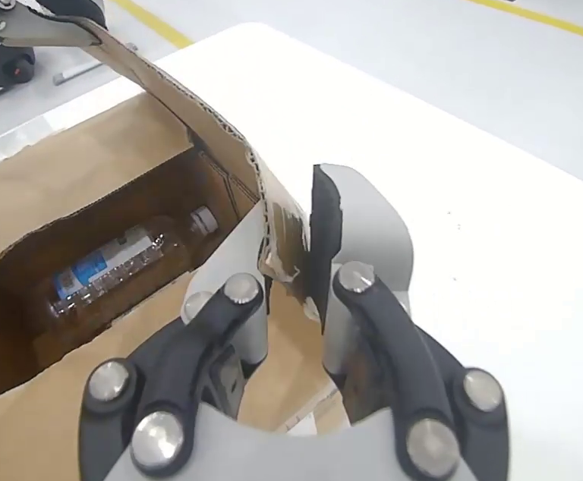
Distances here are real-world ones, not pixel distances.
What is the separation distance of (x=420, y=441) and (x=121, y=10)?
300.4 cm

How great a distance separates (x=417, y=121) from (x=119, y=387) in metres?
0.513

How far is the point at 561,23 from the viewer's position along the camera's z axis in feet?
5.482

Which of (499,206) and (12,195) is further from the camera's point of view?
(499,206)

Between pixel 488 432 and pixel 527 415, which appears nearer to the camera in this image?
pixel 488 432

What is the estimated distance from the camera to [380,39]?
5.729 feet

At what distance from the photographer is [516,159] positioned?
0.439 m

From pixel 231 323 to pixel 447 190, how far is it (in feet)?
1.323

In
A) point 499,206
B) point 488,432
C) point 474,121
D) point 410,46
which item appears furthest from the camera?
point 410,46

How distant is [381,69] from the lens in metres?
1.606

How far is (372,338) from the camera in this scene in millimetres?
79

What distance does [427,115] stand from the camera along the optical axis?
50.4 centimetres

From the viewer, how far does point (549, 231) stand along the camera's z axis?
380mm

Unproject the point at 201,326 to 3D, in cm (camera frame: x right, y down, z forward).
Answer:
(-2.0, 1.9, 8.2)

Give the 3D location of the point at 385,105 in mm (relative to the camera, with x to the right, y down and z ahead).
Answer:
(135, -200, 527)

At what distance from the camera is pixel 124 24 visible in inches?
85.60

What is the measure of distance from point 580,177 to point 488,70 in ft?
2.167

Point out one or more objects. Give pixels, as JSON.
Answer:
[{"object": "bottle", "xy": [119, 271]}]
